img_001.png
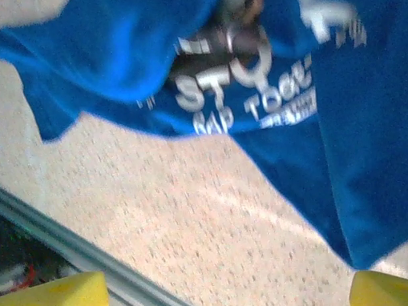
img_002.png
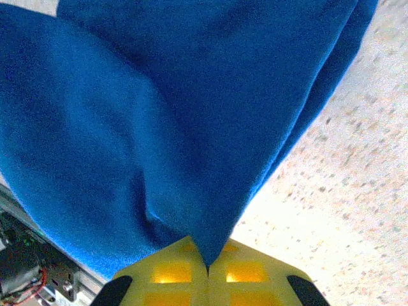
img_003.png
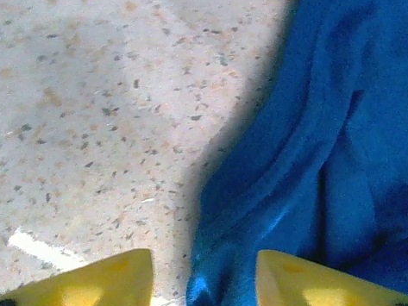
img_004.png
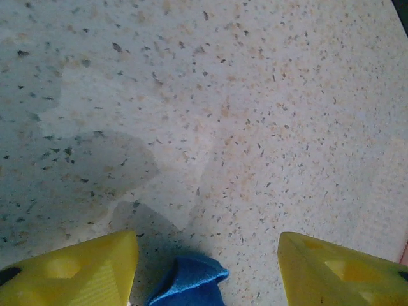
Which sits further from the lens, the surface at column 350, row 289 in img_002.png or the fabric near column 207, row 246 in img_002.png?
the surface at column 350, row 289 in img_002.png
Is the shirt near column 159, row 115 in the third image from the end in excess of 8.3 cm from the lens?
yes
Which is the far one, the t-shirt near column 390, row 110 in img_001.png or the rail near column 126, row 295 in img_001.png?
the rail
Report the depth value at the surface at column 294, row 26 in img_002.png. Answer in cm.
15 cm
